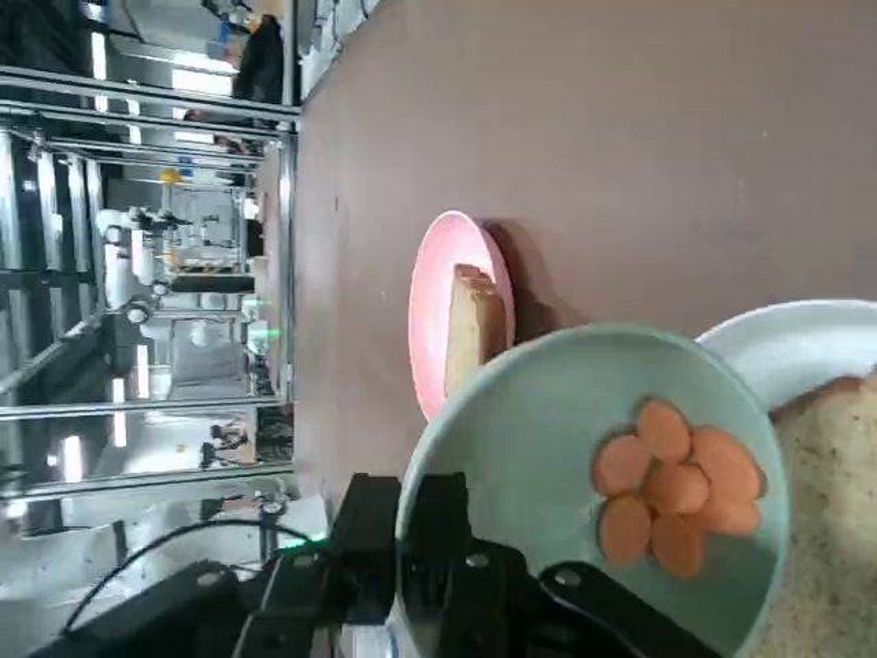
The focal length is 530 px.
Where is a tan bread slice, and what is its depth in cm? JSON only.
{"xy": [476, 328], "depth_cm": 34.3}
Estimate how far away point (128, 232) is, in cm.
296.9
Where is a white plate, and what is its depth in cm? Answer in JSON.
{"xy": [787, 348], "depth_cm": 19.4}
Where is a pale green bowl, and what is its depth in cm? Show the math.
Position in the image: (525, 428)
Endpoints: (449, 402), (788, 527)
Size in pixels = sqrt((788 - 449)^2 + (527 - 402)^2) = 361 px
Actual size ≈ 10.3 cm
Distance from the camera = focal length * actual size / size in pixels = 530 * 10.3 / 361 = 15.1 cm
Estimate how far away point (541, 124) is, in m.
0.364
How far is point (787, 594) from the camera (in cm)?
17.9
